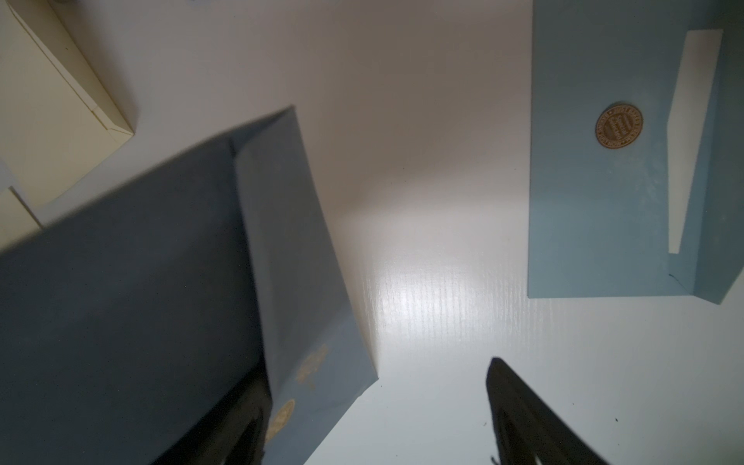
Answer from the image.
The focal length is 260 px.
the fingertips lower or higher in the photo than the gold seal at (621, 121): Lower.
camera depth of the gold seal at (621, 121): 17.6cm.
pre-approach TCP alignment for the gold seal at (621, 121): 16.3cm right, 6.9cm up.
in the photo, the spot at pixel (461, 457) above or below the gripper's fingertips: Below.
